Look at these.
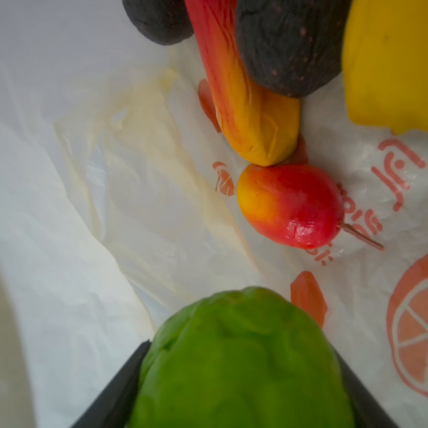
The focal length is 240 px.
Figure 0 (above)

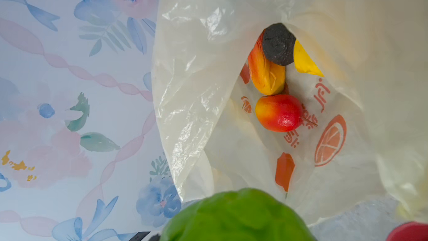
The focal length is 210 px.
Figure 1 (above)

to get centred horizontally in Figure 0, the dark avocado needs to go left.
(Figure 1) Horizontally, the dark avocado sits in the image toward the right.
